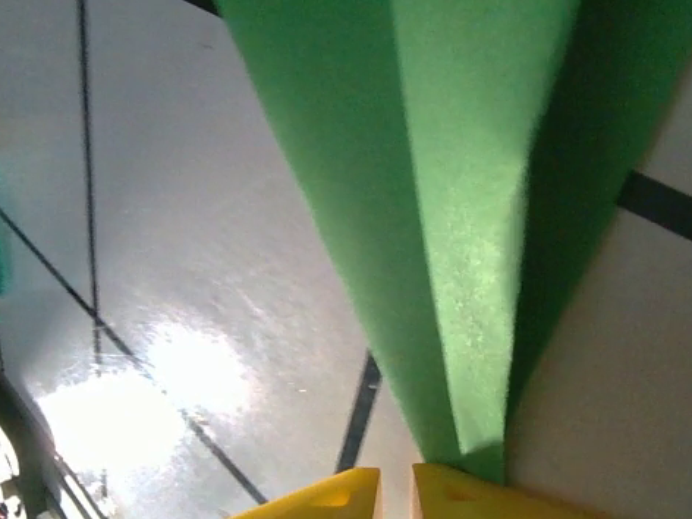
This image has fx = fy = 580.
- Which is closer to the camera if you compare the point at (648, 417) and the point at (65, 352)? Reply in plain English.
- Comparing how far the point at (648, 417) and the point at (65, 352) are from the camera, the nearer is the point at (648, 417).
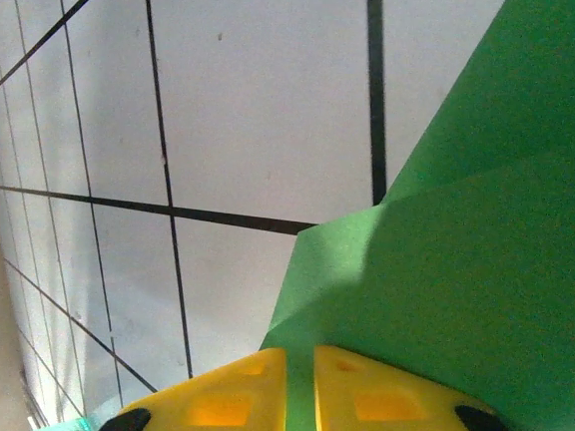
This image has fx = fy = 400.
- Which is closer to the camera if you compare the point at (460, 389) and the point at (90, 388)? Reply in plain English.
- Comparing how far the point at (460, 389) and the point at (90, 388) are from the camera, the nearer is the point at (460, 389).
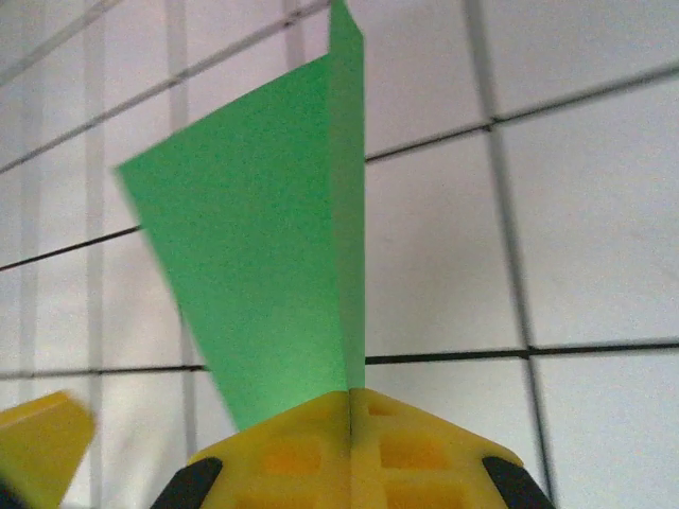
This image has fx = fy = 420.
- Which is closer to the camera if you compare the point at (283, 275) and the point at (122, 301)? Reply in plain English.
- Comparing how far the point at (283, 275) and the point at (122, 301) are from the camera, the nearer is the point at (283, 275).
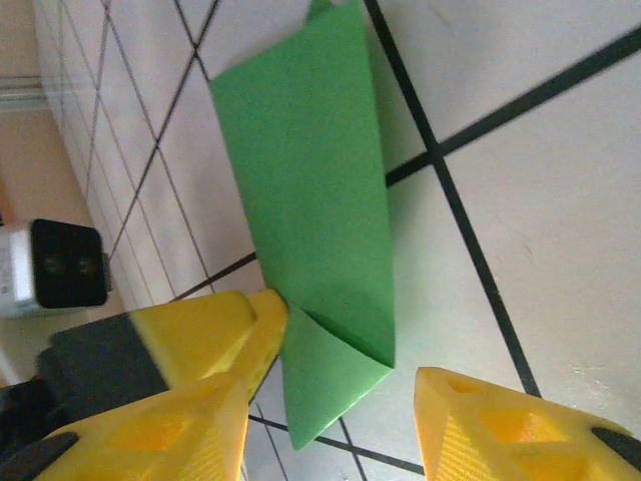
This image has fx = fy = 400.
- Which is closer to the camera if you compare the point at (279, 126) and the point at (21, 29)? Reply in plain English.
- Comparing how far the point at (279, 126) and the point at (21, 29) are from the camera, the nearer is the point at (279, 126).
